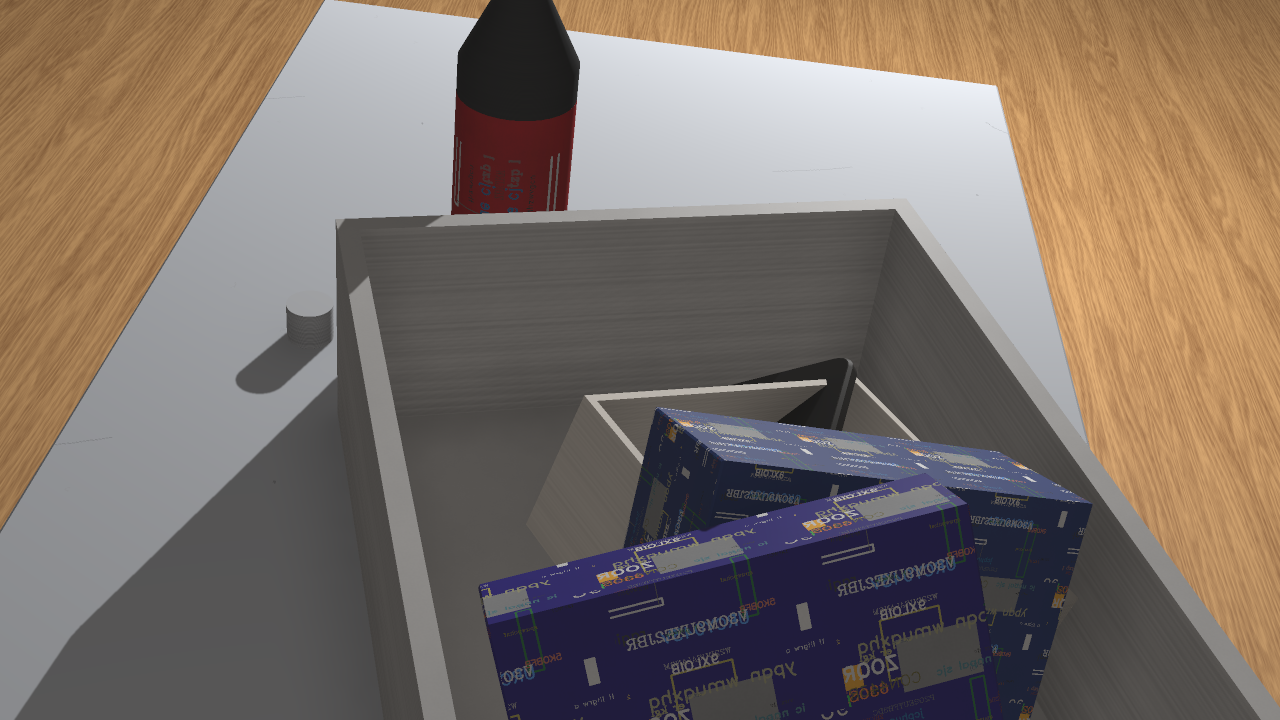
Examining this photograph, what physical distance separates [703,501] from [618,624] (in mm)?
78

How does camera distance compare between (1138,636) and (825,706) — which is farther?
(1138,636)

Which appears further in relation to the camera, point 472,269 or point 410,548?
point 472,269

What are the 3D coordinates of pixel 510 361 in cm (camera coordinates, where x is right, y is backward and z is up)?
(-6.8, -82.2, -0.1)

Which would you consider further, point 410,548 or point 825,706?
point 410,548

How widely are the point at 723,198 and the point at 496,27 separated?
26.6cm

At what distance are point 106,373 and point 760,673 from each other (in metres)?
0.470

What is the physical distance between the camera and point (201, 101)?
242.7 cm

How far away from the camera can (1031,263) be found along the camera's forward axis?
1030mm

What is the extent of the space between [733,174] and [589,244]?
31.7cm

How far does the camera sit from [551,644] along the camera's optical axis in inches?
19.40

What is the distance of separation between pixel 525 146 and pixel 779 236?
0.152 metres

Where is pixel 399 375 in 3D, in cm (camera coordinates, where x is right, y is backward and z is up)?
(-12.4, -80.9, -0.8)

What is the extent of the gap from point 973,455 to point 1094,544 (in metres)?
0.062

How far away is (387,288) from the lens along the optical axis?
0.776 m

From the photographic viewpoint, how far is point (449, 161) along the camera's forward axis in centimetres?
105.9

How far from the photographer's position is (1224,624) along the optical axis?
1707 millimetres

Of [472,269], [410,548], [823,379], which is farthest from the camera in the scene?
[472,269]

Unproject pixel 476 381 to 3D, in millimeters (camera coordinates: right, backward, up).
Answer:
(-86, -824, -11)

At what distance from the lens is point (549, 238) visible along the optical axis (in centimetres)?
78.2

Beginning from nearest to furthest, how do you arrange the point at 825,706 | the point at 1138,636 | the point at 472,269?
1. the point at 825,706
2. the point at 1138,636
3. the point at 472,269

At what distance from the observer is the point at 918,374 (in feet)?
2.653

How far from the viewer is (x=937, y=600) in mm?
513
